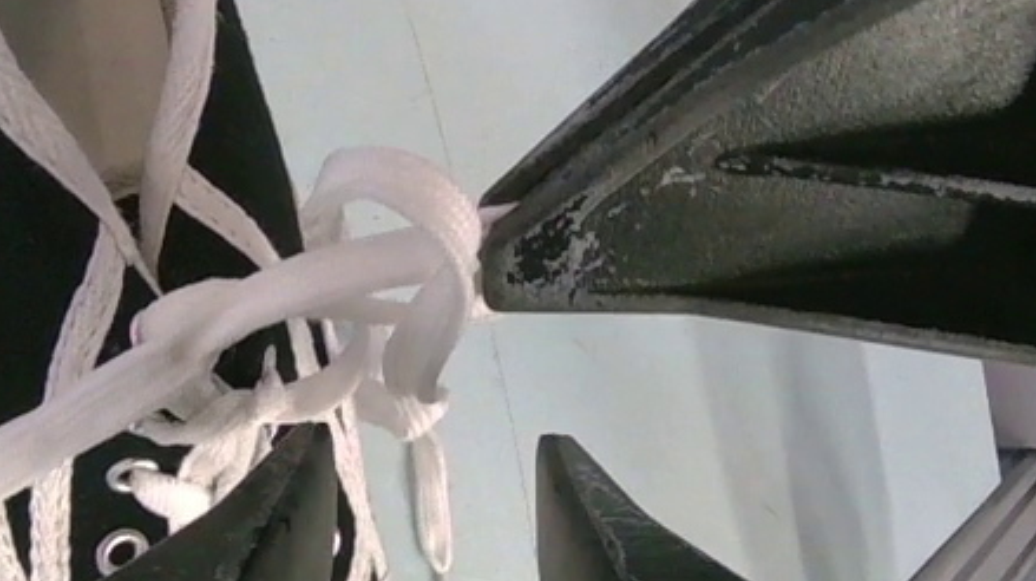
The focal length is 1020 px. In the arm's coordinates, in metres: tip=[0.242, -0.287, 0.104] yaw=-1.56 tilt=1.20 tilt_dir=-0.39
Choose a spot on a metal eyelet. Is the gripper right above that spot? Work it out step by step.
Metal eyelet: at (128, 464)
Where the gripper would land: (111, 470)
Offset right in the image ≈ -0.024 m
Offset up in the image ≈ -0.001 m
Image right, in the arm's axes = (cos(yaw), sin(yaw)) = (cos(-1.56), sin(-1.56)) = (0.011, -1.000)
Image up, in the arm's axes = (-sin(yaw), cos(yaw)) = (1.000, 0.011)
Move = offset right * image right + offset up * image up = -0.024 * (0.011, -1.000) + (-0.001) * (1.000, 0.011) = (-0.001, 0.024) m
Goal = tip + move = (0.242, -0.287) + (-0.001, 0.024) = (0.241, -0.263) m
Length of the move = sqrt((-0.001)^2 + 0.024^2) = 0.024 m
Lined up (within 0.02 m)? 0.024 >= 0.02, so no
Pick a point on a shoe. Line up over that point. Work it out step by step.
Shoe: at (67, 286)
Where the gripper would land: (111, 470)
Offset right in the image ≈ -0.043 m
Offset up in the image ≈ 0.023 m
Image right, in the arm's axes = (cos(yaw), sin(yaw)) = (cos(-1.56), sin(-1.56)) = (0.011, -1.000)
Image up, in the arm's axes = (-sin(yaw), cos(yaw)) = (1.000, 0.011)
Move = offset right * image right + offset up * image up = -0.043 * (0.011, -1.000) + 0.023 * (1.000, 0.011) = (0.023, 0.043) m
Goal = tip + move = (0.242, -0.287) + (0.023, 0.043) = (0.265, -0.244) m
Length of the move = sqrt(0.023^2 + 0.043^2) = 0.049 m
Lined up before moving (within 0.02 m)? 0.049 >= 0.02, so no
